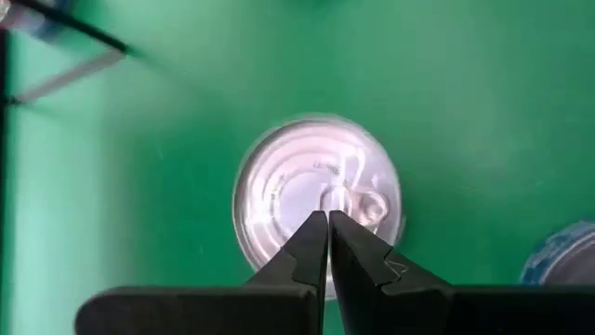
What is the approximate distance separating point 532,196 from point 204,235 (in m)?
0.188

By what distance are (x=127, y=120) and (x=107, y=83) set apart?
0.049 meters

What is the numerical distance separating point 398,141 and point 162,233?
0.179 meters

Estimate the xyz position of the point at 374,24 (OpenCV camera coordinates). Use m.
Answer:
(0.041, -0.082, 0.168)

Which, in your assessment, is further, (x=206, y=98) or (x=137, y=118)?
(x=137, y=118)

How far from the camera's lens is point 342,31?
6.92 inches

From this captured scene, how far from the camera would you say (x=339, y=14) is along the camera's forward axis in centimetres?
17.7

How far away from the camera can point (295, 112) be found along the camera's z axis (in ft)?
0.606

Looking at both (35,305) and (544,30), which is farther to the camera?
(35,305)

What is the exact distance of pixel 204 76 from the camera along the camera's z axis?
0.717 ft

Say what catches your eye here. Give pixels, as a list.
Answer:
- silver-topped tin (317, 204)

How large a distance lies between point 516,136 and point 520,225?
4.0 cm

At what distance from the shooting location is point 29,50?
13.16 inches

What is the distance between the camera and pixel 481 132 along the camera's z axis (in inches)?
5.57

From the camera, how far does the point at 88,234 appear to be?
0.262 metres

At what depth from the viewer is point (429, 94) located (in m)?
0.153

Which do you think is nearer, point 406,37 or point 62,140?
point 406,37

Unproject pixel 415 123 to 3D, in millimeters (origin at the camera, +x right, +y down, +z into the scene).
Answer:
(59, -24, 155)
